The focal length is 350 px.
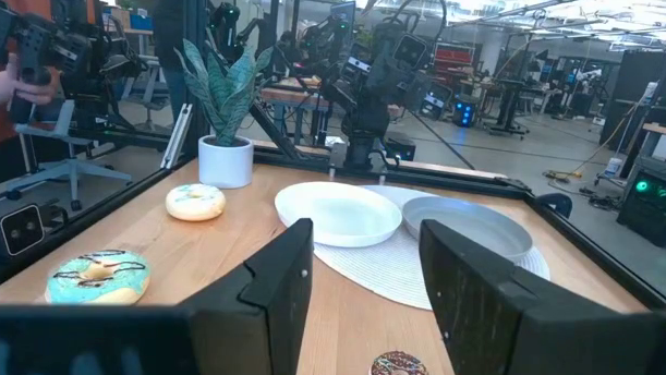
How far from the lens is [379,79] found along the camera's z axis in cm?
56.5

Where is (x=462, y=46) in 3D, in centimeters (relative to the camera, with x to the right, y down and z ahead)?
(158.9, -173.1, 432.4)

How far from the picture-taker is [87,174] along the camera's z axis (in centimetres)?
228.0

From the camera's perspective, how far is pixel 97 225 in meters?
0.449

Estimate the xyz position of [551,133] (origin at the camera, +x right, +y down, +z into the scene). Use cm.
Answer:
(300.4, -74.4, 487.7)

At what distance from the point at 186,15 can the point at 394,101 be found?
41.1 cm

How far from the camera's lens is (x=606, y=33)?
4081mm

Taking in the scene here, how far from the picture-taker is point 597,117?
432.8 cm

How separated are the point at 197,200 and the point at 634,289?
1.948 feet

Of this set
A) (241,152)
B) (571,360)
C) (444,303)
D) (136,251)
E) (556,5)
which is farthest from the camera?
(556,5)

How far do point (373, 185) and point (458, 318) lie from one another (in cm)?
64.7

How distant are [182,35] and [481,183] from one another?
0.676 metres

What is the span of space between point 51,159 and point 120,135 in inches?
76.19

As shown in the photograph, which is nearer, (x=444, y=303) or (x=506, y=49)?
(x=444, y=303)

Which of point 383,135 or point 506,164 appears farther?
point 506,164

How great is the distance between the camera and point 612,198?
11.391ft

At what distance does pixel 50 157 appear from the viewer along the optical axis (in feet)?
7.149

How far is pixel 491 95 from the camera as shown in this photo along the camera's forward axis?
14.753 feet

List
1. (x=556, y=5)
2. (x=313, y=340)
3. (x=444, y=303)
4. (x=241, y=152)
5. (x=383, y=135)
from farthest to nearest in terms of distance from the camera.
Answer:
(x=556, y=5) > (x=383, y=135) > (x=241, y=152) > (x=313, y=340) > (x=444, y=303)

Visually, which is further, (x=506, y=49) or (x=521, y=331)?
(x=506, y=49)

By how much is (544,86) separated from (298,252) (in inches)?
206.15

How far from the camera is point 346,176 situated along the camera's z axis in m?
0.759

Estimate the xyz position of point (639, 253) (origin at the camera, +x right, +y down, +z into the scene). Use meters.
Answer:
(2.230, 0.481, 2.587)
